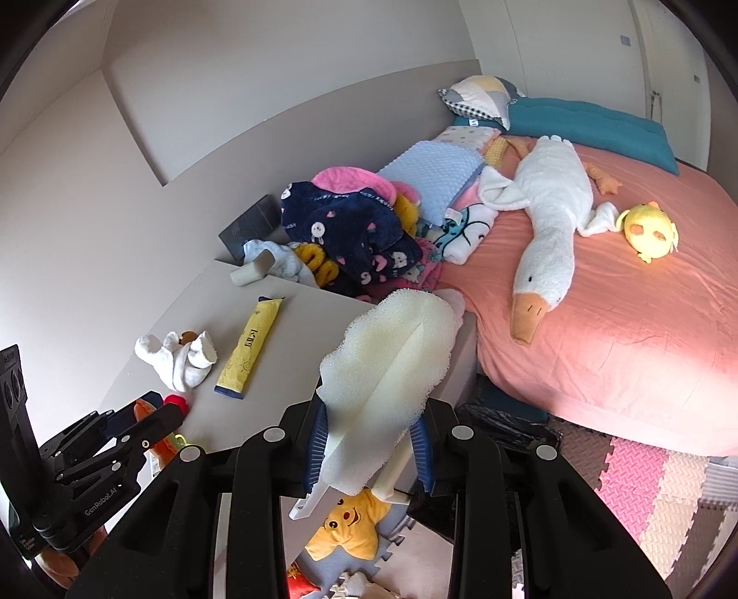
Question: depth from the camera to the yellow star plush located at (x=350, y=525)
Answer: Roughly 685 millimeters.

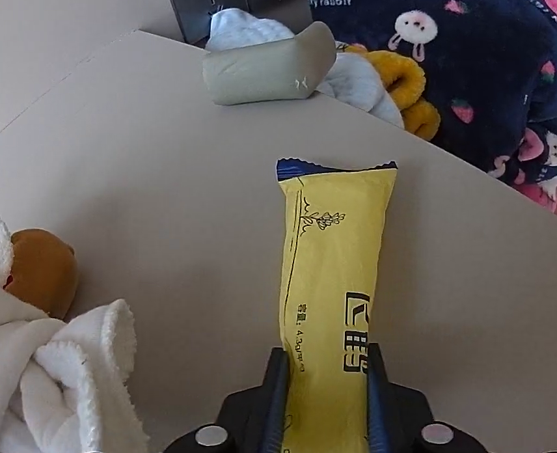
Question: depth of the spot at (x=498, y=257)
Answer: Roughly 136 millimeters.

